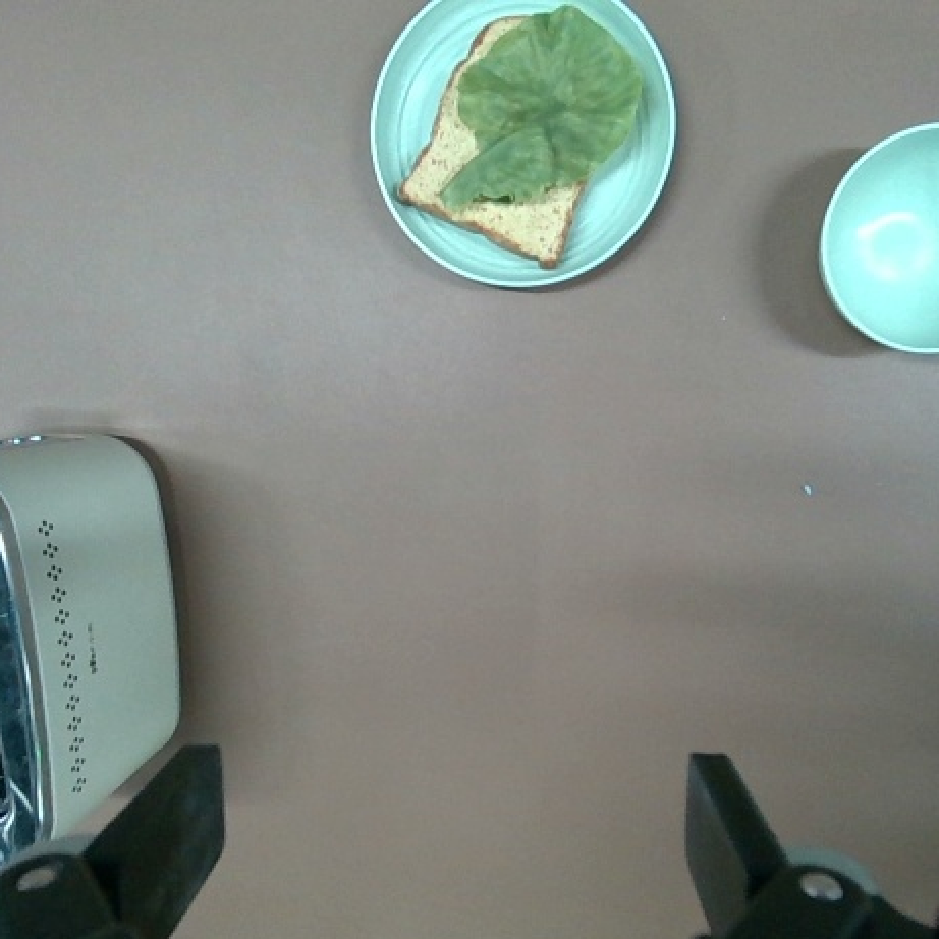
Query: Is the fingertip distance to the toaster shorter than 0.3 m? Yes or no?
Result: No
